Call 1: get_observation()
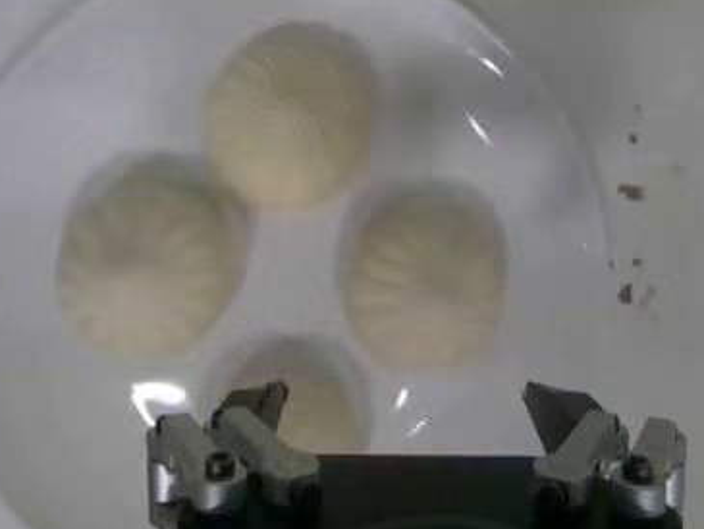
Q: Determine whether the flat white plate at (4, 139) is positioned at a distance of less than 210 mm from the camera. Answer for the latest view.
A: No.
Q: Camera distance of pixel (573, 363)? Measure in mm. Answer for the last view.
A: Approximately 336 mm.
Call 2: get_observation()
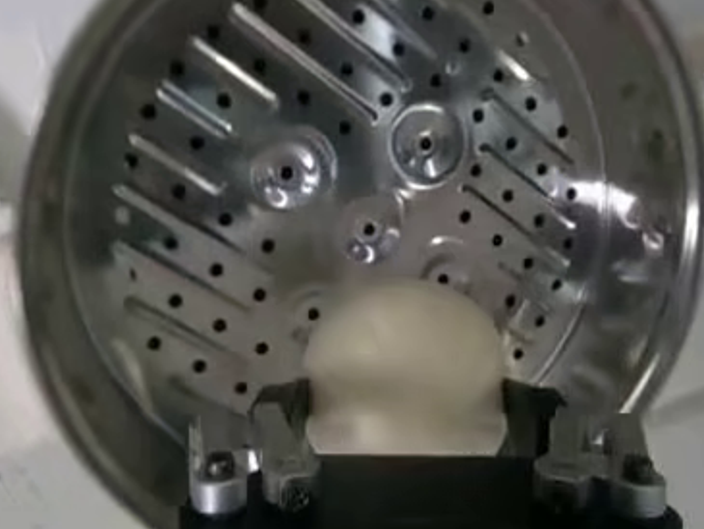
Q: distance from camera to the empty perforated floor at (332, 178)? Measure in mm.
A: 311 mm.
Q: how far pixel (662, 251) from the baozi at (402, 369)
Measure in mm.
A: 175 mm
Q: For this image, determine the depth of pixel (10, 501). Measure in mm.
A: The depth is 460 mm.
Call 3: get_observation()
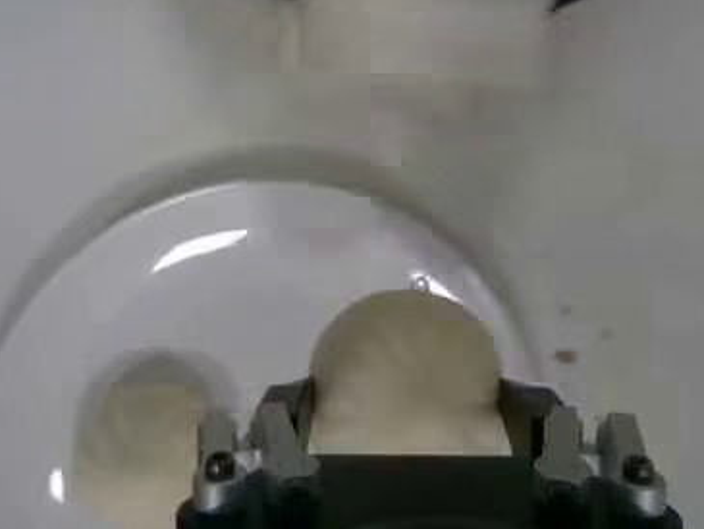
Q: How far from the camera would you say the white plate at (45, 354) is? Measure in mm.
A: I'd estimate 348 mm.
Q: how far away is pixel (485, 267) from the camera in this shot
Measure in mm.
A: The depth is 404 mm.
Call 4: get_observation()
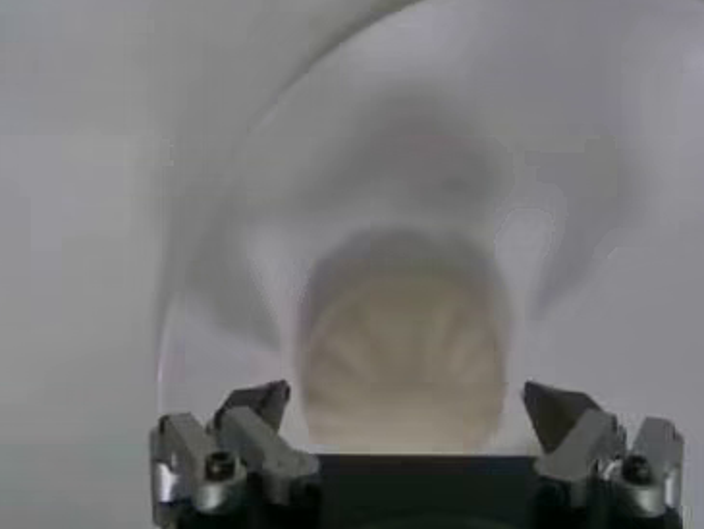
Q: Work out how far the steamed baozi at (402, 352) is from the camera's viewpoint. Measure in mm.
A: 269 mm or so.
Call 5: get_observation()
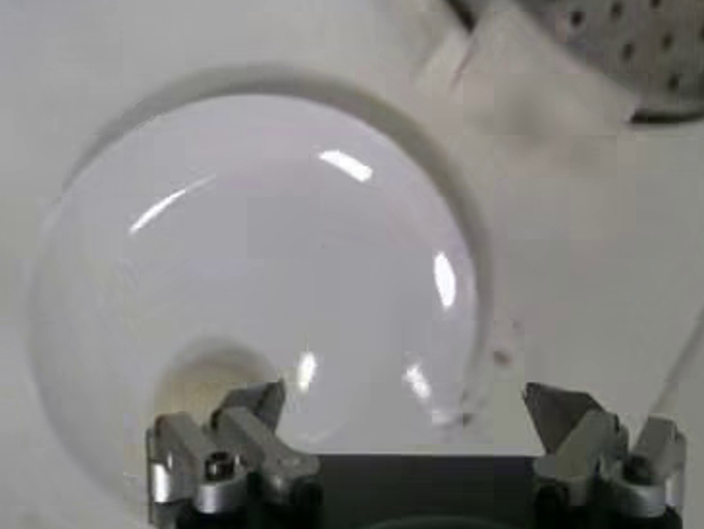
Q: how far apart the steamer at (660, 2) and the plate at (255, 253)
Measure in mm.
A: I'd say 299 mm.
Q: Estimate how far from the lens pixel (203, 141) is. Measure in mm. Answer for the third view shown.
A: Looks like 384 mm.
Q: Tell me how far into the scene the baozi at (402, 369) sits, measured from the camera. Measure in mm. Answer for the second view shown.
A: The baozi at (402, 369) sits about 223 mm away.
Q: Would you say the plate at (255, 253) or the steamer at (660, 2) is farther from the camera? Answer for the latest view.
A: My answer is the plate.
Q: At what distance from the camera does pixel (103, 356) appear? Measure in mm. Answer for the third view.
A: About 361 mm from the camera.
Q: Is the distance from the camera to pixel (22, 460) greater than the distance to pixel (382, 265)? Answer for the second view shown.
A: Yes.
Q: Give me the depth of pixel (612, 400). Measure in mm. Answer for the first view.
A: Somewhere near 345 mm.
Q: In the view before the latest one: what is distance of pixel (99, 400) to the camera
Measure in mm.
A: Maybe 257 mm.
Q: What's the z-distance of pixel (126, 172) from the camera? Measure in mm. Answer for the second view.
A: Estimated at 282 mm.
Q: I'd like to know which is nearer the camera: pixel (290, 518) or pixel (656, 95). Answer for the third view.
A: That's pixel (290, 518).
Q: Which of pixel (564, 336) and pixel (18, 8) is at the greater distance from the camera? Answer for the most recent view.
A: Pixel (564, 336), I'd say.
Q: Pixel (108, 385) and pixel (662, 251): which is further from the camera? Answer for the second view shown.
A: That would be pixel (662, 251).
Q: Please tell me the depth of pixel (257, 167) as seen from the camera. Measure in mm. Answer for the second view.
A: Pixel (257, 167) sits about 299 mm away.
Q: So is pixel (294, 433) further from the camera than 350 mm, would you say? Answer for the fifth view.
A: Yes.
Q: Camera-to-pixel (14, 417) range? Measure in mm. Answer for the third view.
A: 344 mm from the camera.
